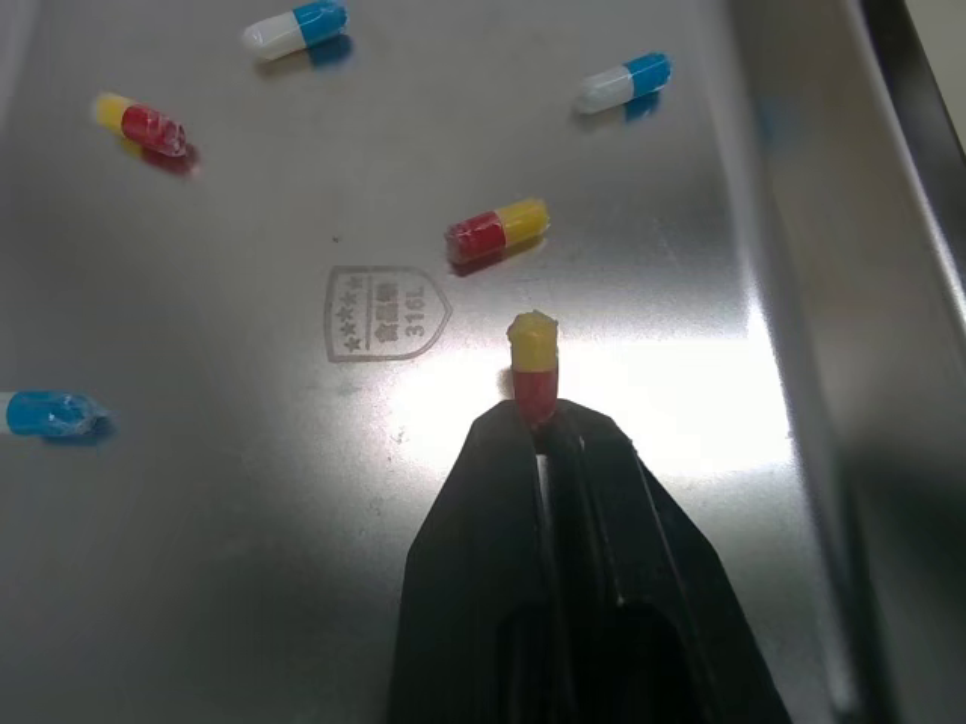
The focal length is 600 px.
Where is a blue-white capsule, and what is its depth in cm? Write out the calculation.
Pixel: (642, 76)
Opposite edges: (577, 100), (670, 66)
Size in pixels = sqrt((670 - 577)^2 + (100 - 66)^2) = 99 px
Physical size: about 2.1 cm
Depth = focal length * physical size / size in pixels = 600 * 2.1 / 99 = 12.7 cm
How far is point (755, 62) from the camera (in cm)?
12.7
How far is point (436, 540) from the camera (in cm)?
6.9
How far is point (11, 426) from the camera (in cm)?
9.7
